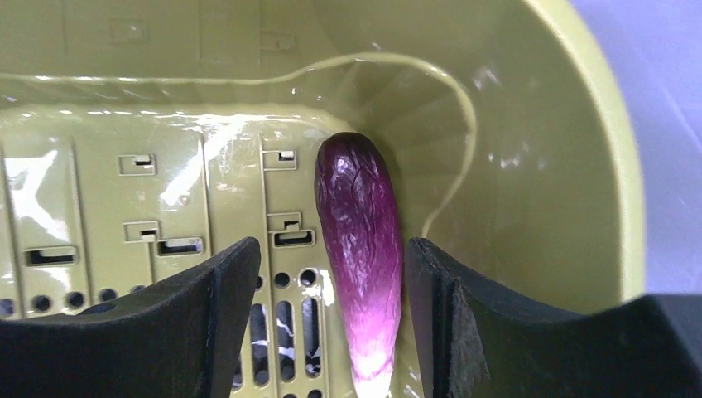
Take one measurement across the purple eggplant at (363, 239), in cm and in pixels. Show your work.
Real size ≈ 13.7 cm
Edge pixels: (341, 132), (392, 374)
Apparent size = √((392 - 341)² + (374 - 132)²) = 247 px
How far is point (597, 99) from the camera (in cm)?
8.1
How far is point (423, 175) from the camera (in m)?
0.174
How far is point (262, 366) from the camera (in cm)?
21.7
